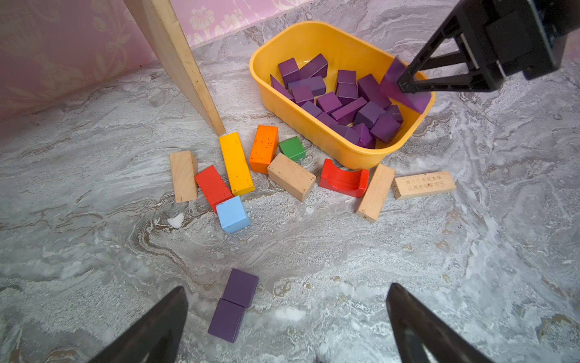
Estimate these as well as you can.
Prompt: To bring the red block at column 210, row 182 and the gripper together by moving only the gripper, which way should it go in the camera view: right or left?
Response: left

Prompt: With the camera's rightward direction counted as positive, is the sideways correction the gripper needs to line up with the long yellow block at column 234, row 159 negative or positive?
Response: negative

